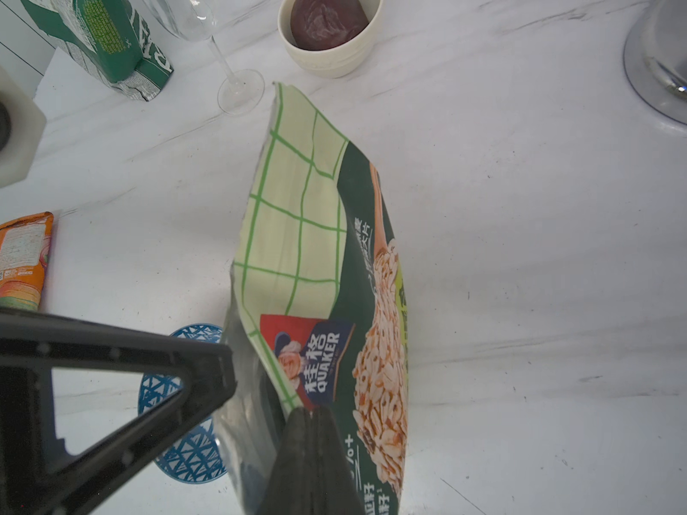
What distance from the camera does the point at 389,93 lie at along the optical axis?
34.7cm

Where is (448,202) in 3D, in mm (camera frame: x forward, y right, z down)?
(306, 104, -51)

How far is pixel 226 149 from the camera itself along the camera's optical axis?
36.1 centimetres

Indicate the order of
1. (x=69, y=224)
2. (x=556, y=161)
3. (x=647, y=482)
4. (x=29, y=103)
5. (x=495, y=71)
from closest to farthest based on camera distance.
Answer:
(x=29, y=103) → (x=647, y=482) → (x=556, y=161) → (x=495, y=71) → (x=69, y=224)

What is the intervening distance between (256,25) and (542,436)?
554mm

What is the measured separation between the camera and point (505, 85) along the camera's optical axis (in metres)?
0.330

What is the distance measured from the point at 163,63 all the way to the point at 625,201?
1.859ft

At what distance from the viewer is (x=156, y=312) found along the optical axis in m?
0.317

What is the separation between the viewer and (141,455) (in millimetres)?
71

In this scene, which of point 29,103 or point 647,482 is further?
point 647,482

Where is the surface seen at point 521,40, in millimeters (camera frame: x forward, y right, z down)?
(341, 192, -221)

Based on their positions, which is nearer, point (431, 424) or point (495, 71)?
point (431, 424)

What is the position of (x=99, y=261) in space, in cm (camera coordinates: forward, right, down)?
(34.6, -32.1, 0.5)

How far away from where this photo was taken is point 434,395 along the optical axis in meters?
0.264

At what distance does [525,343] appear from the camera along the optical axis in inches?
10.47

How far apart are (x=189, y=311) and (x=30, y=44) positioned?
0.590 m

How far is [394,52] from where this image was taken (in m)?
0.360

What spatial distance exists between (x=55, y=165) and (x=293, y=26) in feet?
1.352

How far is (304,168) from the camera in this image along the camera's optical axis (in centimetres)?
11.8

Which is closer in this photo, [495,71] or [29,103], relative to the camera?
[29,103]

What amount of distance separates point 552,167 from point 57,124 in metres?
0.686

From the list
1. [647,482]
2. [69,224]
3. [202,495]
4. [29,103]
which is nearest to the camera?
[29,103]

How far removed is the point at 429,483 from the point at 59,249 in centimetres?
51.4
